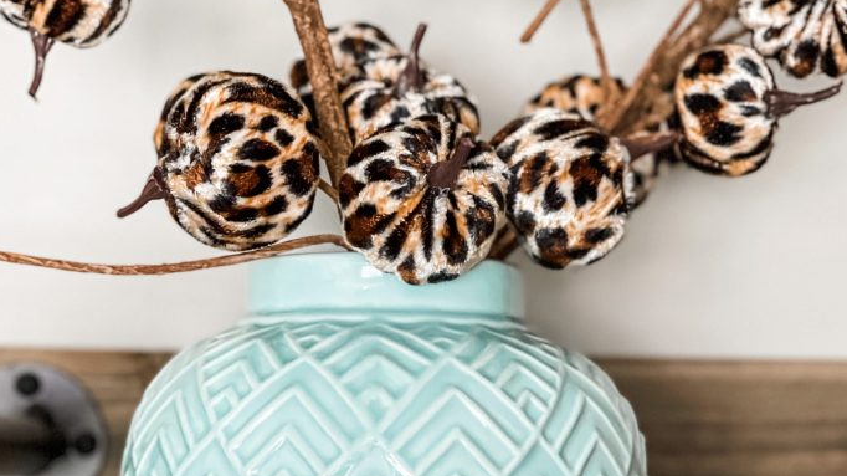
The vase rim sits seventy-one centimetres from the camera.
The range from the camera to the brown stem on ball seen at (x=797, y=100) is seventy-three centimetres.
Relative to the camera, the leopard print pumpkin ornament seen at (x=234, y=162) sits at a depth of sixty-eight centimetres.
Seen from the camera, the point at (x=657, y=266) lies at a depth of eighty-seven centimetres.
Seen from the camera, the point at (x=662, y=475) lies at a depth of eighty-six centimetres.
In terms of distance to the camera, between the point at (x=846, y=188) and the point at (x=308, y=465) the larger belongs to the point at (x=846, y=188).
